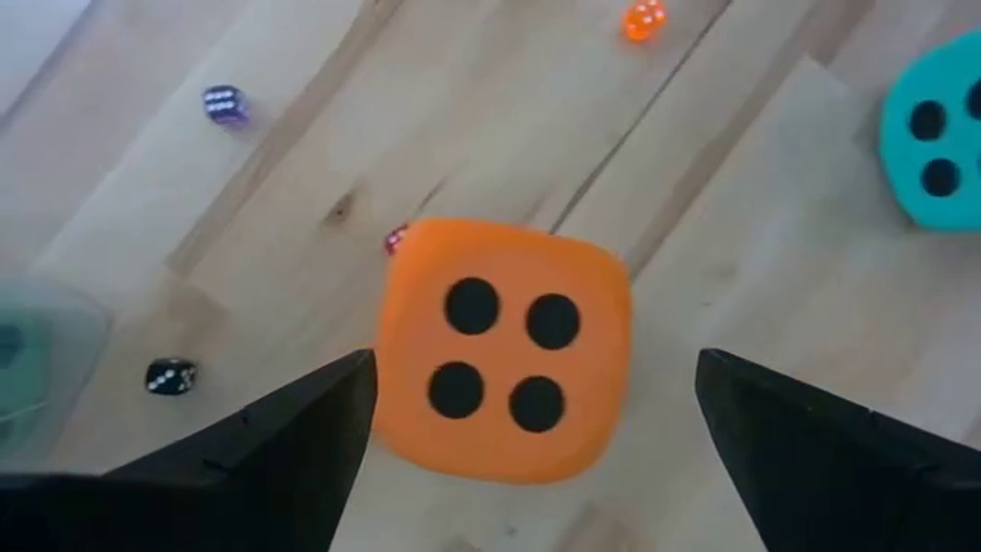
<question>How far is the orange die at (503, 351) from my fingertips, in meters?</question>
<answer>0.041</answer>
